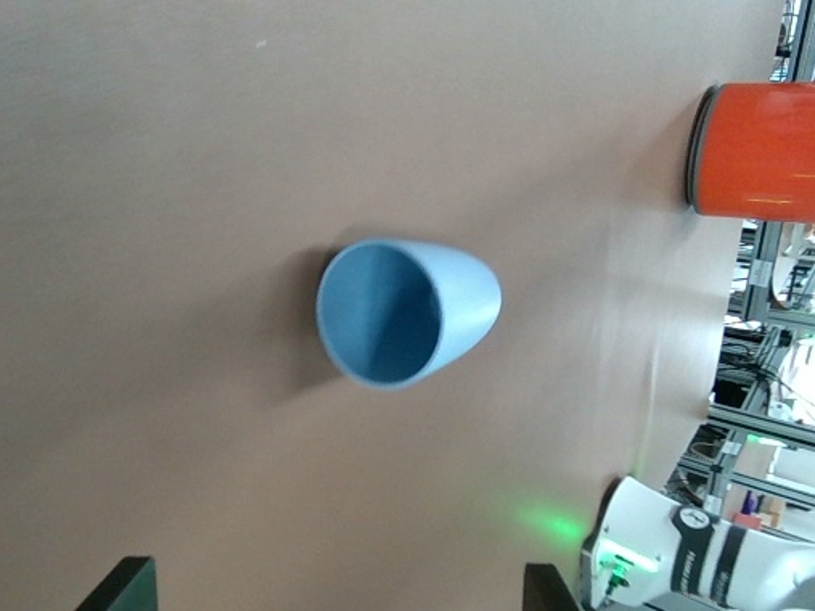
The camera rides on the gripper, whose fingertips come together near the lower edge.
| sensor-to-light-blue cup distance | 362 mm |
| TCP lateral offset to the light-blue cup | 24 mm to the right |
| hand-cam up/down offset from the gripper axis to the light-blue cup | 77 mm up |
